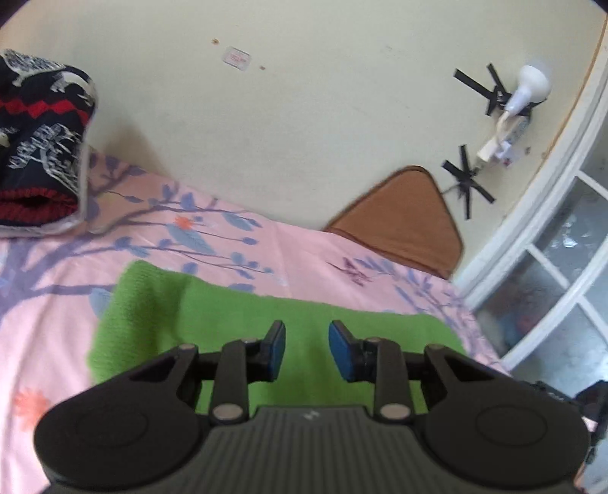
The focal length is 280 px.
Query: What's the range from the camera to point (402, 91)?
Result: Point (402, 91) sits about 38.5 cm away.
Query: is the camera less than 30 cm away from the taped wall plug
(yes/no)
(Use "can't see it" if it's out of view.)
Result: no
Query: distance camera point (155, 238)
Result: Estimated at 27.3 cm.
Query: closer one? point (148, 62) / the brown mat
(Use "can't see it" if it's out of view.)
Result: Point (148, 62) is closest.
